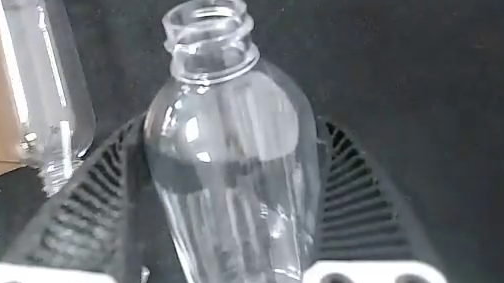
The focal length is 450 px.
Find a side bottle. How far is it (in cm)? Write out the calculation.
Location: (37, 81)
Endpoints: (10, 87), (82, 72)
Size in the image = sqrt((82 - 10)^2 + (87 - 72)^2) = 74 px
True size ≈ 3.6 cm
Distance = focal length * true size / size in the image = 450 * 3.6 / 74 = 21.9 cm
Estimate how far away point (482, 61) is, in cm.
21.2
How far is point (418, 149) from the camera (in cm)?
20.9
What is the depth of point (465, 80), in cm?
21.2
